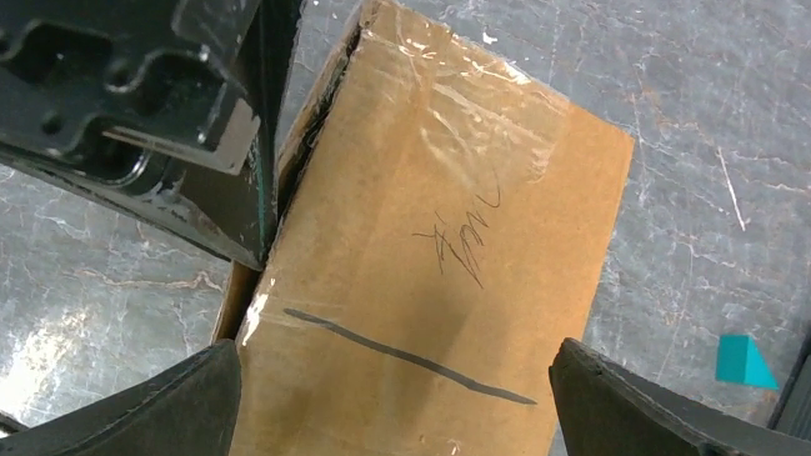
Sideways distance, fingertips to the small teal triangular block? (in inches) A rough figure will do. Should be 10 in right.
is it lined up with the box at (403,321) within 1 in or not
True or false? true
Ignoring left-right and up-down, how far ahead of the fingers along the approach axis is the small teal triangular block? (in inches) A rough figure will do. That'd be 5 in.
